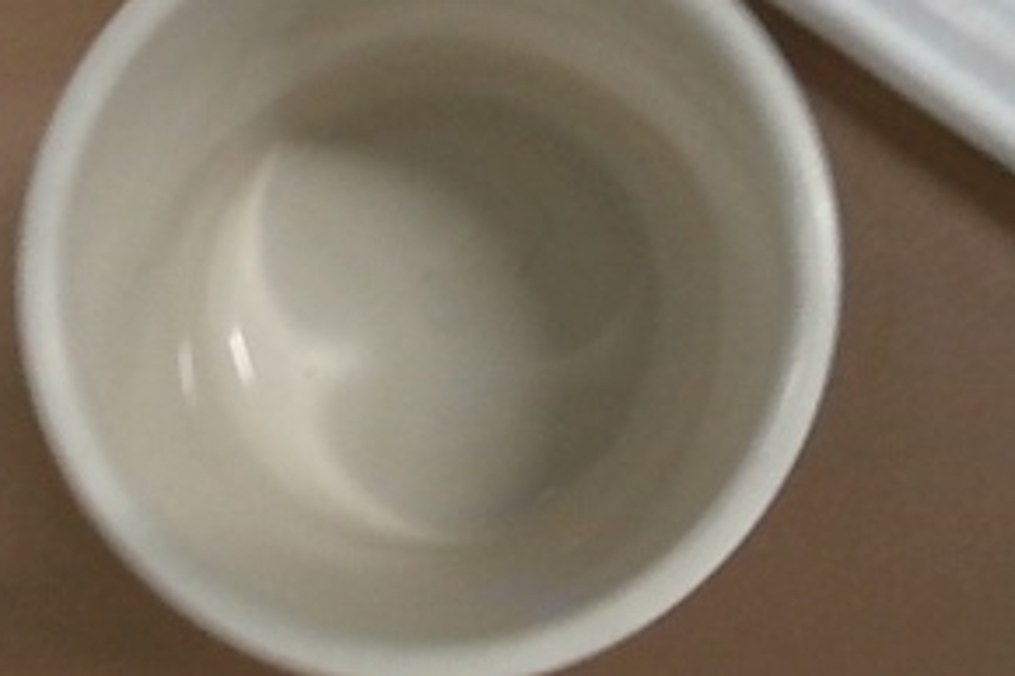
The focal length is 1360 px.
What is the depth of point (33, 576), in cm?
25.0
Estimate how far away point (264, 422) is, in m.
0.230
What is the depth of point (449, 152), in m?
0.228
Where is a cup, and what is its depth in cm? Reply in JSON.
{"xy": [428, 232], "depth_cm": 23.1}
